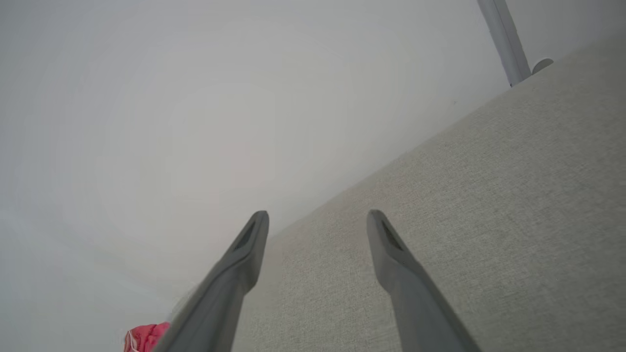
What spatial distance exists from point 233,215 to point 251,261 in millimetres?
558

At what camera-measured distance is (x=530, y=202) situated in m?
0.19

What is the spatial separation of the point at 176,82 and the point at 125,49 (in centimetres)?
10.4

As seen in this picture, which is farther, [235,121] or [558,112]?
[235,121]

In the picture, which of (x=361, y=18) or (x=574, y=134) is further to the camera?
(x=361, y=18)

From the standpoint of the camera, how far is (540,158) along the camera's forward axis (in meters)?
0.21

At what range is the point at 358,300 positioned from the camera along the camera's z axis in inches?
9.35

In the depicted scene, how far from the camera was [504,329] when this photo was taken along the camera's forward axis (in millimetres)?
152

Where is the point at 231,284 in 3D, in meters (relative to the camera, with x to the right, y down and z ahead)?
(-0.025, 0.034, 0.074)

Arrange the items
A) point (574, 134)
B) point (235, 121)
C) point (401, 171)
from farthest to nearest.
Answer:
point (235, 121)
point (401, 171)
point (574, 134)

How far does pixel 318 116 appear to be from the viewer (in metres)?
0.48

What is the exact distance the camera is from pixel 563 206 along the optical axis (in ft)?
0.57

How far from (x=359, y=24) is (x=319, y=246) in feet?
1.21

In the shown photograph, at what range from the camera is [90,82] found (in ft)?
1.50

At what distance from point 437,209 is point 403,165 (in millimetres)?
104

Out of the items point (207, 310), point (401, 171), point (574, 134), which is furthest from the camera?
point (401, 171)

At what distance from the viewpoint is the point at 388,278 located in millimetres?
80

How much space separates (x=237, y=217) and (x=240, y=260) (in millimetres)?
561

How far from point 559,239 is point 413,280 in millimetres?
172

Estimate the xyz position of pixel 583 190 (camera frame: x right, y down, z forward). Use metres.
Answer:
(0.203, 0.011, 0.171)

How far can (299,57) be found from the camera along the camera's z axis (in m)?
0.43

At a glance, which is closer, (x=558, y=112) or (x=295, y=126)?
(x=558, y=112)

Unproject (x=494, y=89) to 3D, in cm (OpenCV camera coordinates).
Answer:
(34.9, -16.4, 45.1)
